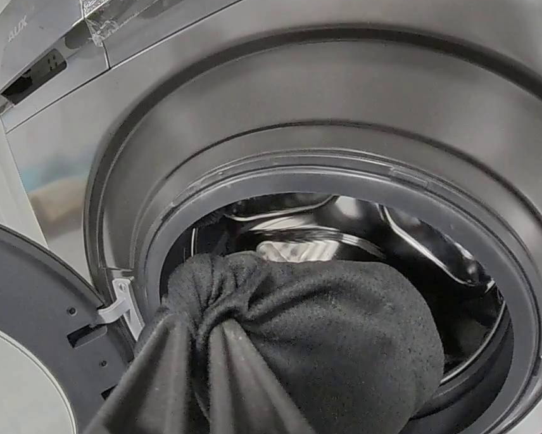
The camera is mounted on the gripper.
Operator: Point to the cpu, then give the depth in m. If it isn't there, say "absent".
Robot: absent
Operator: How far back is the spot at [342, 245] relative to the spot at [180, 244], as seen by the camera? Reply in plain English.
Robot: 0.269 meters behind.
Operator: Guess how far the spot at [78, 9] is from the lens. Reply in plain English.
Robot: Depth: 0.173 meters.
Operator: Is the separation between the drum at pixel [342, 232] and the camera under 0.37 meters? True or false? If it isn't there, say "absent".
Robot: false
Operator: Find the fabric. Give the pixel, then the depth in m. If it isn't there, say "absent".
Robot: [330, 343], 0.100 meters
